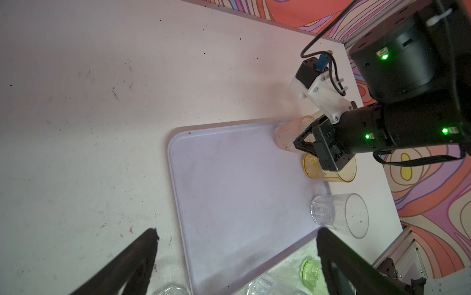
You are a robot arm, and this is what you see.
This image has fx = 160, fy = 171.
Q: Must the end effector translate rightward to align with the tray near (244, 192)?
A. No
B. Yes
A: B
Q: How far ahead of your fingertips is the tray, counting only the way the gripper faces?
A. 30.8 centimeters
B. 19.6 centimeters
A: B
